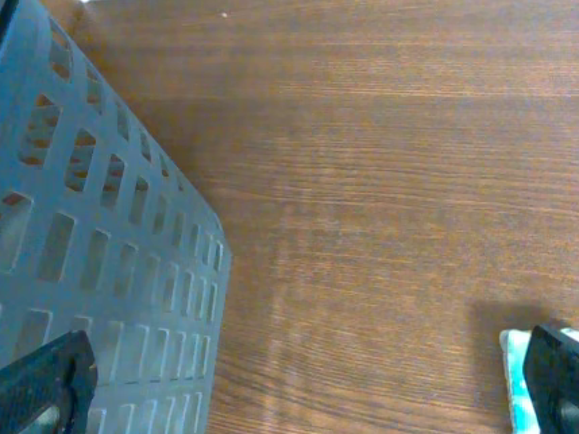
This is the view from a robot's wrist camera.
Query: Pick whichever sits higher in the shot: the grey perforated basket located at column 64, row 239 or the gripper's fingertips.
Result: In the shot, the grey perforated basket located at column 64, row 239 appears higher than the gripper's fingertips.
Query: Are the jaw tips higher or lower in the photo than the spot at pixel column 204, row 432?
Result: The jaw tips are higher in the photo.
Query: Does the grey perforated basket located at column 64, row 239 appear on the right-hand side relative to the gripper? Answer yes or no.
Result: no
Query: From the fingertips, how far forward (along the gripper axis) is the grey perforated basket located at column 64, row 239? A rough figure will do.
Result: 7 cm along the approach axis.
